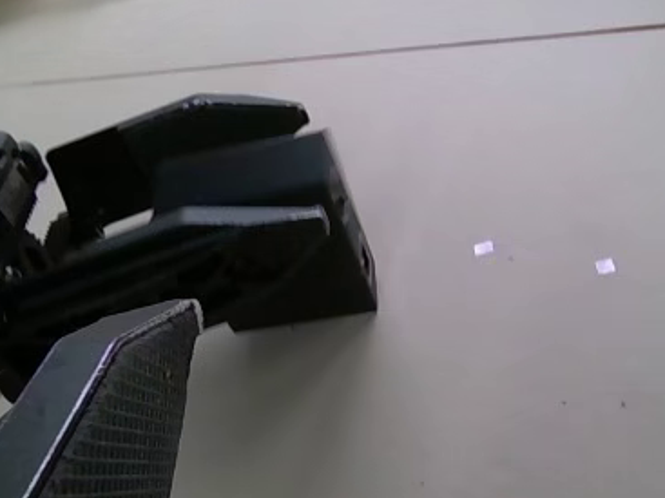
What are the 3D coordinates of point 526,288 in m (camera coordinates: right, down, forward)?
(0.052, 0.011, 0.188)

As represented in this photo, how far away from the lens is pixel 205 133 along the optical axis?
206 mm

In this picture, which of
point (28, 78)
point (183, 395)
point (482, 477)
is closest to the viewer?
point (183, 395)

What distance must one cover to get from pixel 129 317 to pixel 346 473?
9.7 centimetres

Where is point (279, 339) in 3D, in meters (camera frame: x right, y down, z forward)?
(-0.015, 0.027, 0.213)

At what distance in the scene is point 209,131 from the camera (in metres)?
0.21

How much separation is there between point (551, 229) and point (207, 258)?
9.5 cm

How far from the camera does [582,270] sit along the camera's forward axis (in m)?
0.18

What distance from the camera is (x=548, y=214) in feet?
0.66

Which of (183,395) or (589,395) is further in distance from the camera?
(589,395)

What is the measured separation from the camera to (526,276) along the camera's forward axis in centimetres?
19.1

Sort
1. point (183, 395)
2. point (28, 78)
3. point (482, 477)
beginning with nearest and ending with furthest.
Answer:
point (183, 395), point (482, 477), point (28, 78)

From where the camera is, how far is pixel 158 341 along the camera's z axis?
0.287 feet

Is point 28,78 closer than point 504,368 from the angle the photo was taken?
No

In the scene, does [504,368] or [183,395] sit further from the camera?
[504,368]

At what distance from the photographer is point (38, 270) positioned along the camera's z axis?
0.18 metres

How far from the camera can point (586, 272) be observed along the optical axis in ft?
0.60

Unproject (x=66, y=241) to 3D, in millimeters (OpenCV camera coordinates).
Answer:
(-72, -2, 200)

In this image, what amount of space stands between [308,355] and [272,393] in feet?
0.05

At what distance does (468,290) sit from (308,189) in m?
0.06

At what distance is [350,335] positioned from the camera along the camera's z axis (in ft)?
0.67

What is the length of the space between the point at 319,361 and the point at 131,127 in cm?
8.3
